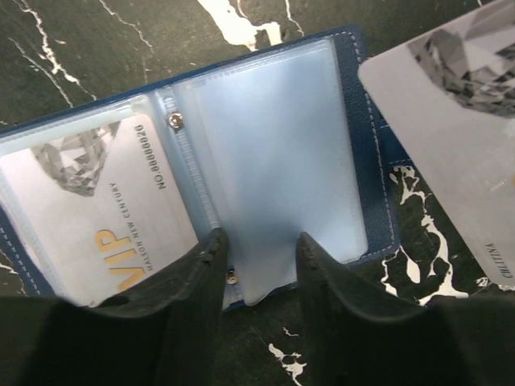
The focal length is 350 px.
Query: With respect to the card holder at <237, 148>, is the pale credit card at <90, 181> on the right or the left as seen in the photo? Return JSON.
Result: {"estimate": "left"}
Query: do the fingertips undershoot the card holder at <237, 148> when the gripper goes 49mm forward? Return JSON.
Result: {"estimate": false}
